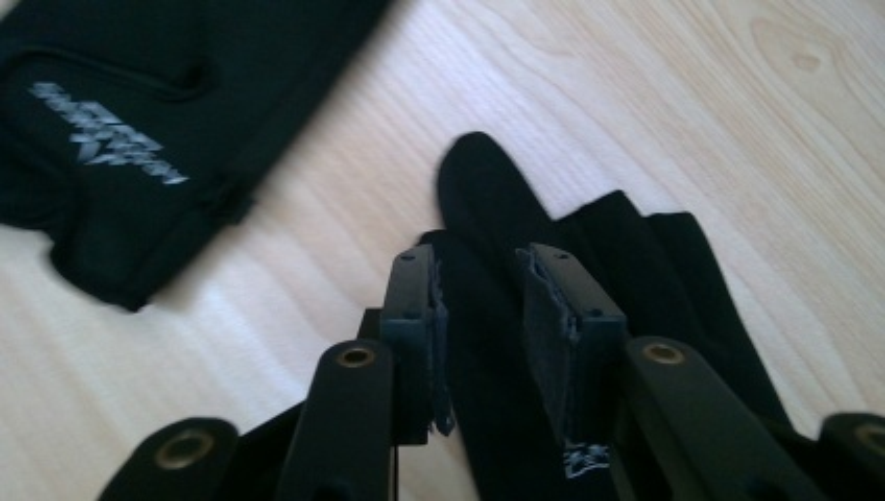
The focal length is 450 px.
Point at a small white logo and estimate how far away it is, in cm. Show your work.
Pixel: (115, 145)
Edge pixels: (88, 164), (118, 119)
Span in the image = √((118 − 88)² + (164 − 119)²) = 54 px
True span ≈ 1.7 cm
Distance = focal length × true span ÷ span in the image = 450 × 1.7 ÷ 54 = 14.2 cm
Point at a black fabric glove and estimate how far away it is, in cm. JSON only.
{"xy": [163, 90], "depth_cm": 14.1}
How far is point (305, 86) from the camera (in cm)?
14.5
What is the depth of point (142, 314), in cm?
14.6
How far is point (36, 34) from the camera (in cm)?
13.9
